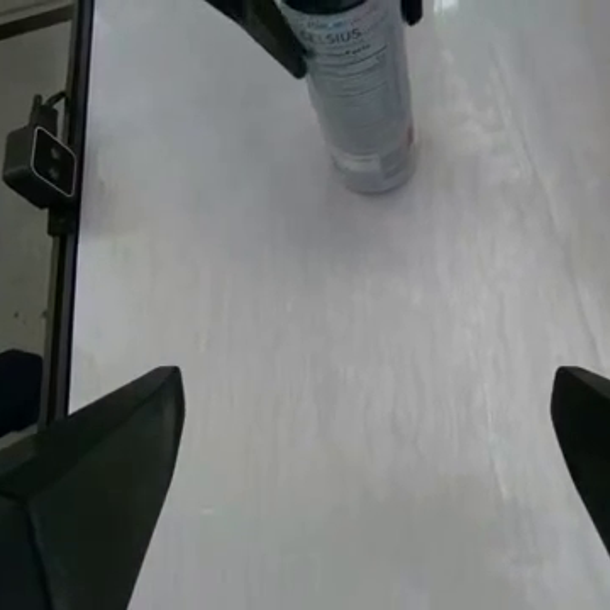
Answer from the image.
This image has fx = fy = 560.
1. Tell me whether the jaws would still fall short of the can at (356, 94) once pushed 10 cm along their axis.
Yep.
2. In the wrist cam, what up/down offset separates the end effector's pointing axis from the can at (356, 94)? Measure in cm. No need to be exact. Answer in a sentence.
On the wrist cam picture, the can at (356, 94) is away from where the fingers aim, vertically, by 6 cm up.
